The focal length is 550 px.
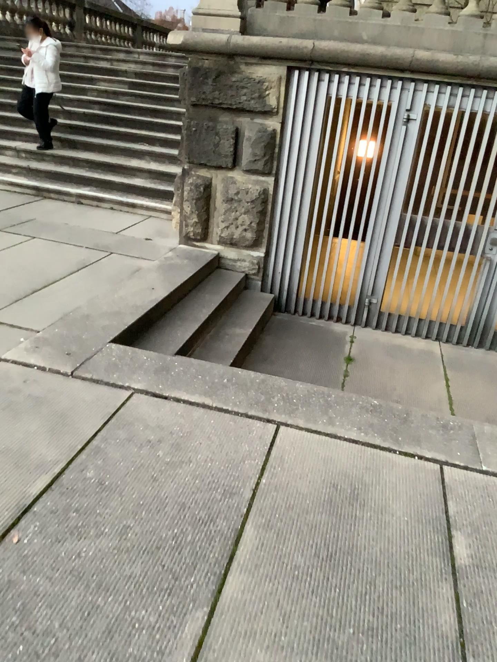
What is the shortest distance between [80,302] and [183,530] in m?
2.17

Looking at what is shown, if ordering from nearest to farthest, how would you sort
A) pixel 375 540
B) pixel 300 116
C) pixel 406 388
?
pixel 375 540
pixel 406 388
pixel 300 116

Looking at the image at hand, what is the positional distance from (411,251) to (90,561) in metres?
3.90

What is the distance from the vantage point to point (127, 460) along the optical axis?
2.25 metres

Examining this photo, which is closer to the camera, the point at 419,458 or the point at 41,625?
the point at 41,625

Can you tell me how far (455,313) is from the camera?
4934 mm

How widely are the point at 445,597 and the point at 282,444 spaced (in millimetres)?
913

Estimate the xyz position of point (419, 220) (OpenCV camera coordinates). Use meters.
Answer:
(1.47, -0.89, 4.72)

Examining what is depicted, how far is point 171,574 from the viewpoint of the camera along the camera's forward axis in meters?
1.75

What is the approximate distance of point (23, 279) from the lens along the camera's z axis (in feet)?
13.2

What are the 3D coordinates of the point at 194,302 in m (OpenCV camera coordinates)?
(-0.42, -0.17, 4.31)

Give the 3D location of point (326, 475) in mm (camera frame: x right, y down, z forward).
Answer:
(329, 637, 2299)

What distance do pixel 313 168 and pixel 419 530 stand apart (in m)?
3.46

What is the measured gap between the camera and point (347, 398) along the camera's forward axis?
114 inches

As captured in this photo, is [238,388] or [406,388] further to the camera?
[406,388]

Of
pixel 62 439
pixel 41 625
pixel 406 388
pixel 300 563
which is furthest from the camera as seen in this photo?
pixel 406 388

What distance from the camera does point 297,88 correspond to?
15.1 feet

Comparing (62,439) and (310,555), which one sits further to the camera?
(62,439)

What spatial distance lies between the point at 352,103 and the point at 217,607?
13.3 feet

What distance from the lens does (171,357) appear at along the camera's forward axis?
3.12 m

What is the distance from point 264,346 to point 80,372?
2.01 metres

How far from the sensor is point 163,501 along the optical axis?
205 cm

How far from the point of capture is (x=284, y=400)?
9.20 ft
